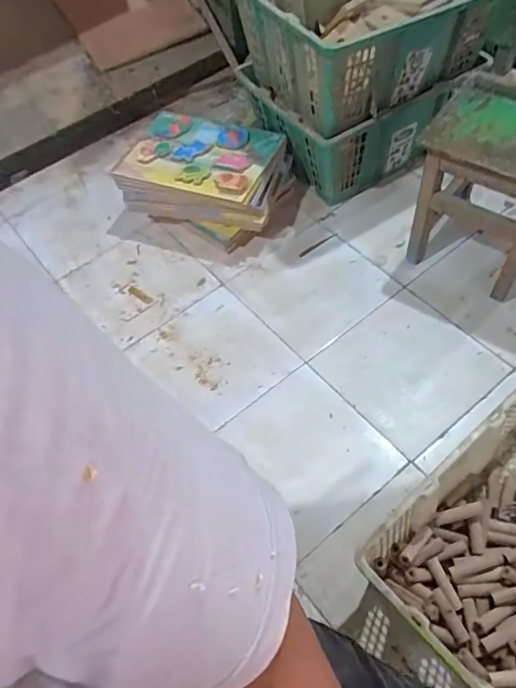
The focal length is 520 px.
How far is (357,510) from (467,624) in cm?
24.2

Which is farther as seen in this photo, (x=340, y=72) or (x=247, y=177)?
(x=247, y=177)

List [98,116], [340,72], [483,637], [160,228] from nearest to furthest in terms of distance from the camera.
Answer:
[483,637] < [340,72] < [160,228] < [98,116]

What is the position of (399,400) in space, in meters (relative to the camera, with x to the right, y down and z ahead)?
(0.282, 0.112, 1.006)

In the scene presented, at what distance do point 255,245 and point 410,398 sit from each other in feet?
1.737

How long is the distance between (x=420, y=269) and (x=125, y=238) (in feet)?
2.487

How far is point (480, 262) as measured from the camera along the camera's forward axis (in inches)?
45.63

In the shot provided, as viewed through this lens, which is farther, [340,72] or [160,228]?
[160,228]

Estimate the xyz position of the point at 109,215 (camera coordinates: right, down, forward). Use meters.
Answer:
(-0.385, -0.334, 1.389)

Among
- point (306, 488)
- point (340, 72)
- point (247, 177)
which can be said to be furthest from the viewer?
point (247, 177)

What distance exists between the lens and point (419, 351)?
106.4cm

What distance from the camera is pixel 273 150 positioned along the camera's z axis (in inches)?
48.24

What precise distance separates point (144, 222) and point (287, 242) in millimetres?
382

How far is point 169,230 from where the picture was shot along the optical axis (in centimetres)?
132.1

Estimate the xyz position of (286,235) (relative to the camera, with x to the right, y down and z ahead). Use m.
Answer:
(0.072, -0.269, 1.304)

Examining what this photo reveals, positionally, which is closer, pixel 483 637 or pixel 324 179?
pixel 483 637

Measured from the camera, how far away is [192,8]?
1649 mm

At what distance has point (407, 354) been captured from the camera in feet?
3.493

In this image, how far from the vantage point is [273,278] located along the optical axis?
1.228m

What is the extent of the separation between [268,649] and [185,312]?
3.298 ft

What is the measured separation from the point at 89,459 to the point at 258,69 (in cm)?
136.1

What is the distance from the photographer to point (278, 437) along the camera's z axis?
0.998 meters

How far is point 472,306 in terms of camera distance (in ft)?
3.623
